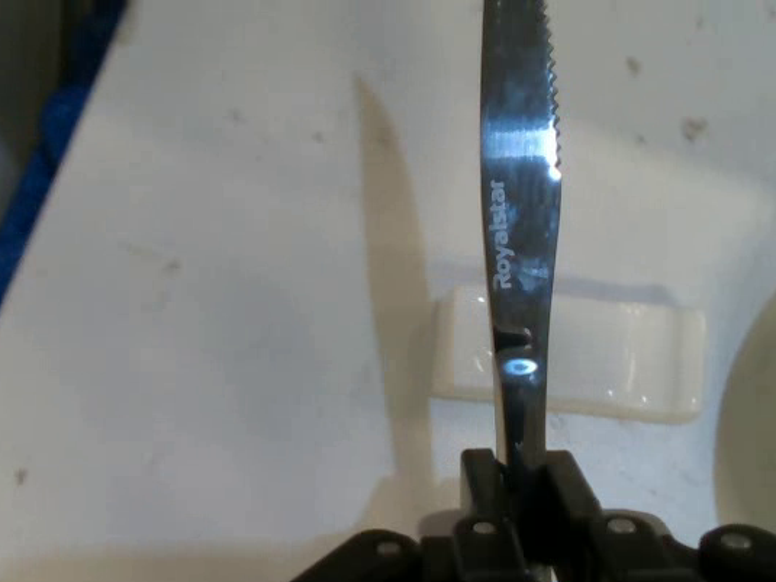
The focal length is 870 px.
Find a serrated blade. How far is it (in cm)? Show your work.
Position in the image: (521, 177)
Edge pixels: (485, 236), (556, 235)
Size in the image = sqrt((556 - 485)**2 + (236 - 235)**2) = 71 px
Actual size ~ 1.3 cm
Distance from the camera = focal length * actual size / size in the image = 870 * 1.3 / 71 = 15.9 cm
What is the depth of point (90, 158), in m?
0.282
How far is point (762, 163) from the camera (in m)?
0.275
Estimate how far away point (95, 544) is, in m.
0.258
